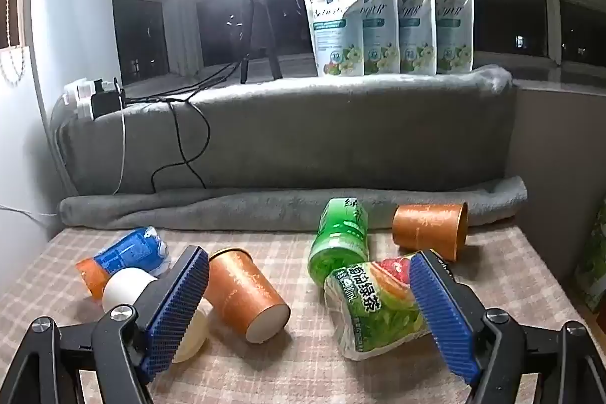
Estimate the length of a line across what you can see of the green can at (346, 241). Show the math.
Physical span ~ 5.9 cm
Edges: (313, 243), (367, 241)
Span in pixels = sqrt((367 - 313)**2 + (243 - 241)**2) = 54 px
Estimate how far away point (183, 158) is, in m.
0.445
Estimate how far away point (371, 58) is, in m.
0.491
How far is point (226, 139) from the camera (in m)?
0.439
